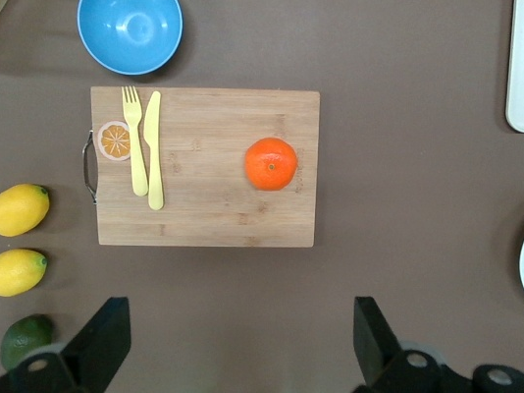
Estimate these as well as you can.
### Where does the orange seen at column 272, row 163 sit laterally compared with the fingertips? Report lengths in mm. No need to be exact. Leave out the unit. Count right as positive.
16

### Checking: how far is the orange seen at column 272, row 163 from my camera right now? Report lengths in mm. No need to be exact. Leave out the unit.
504

